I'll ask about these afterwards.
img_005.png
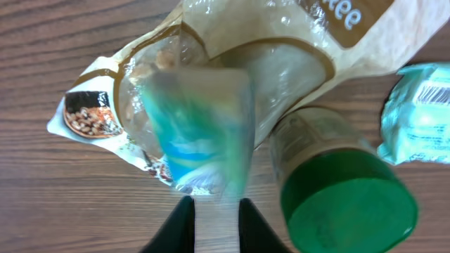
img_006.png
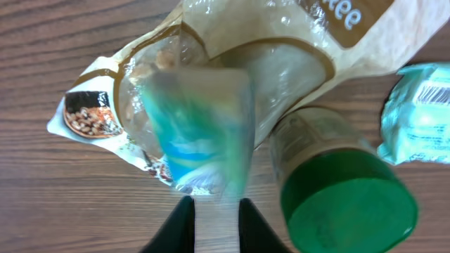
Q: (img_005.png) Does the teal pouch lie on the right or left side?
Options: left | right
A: right
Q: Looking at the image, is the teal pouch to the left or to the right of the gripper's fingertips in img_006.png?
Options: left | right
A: right
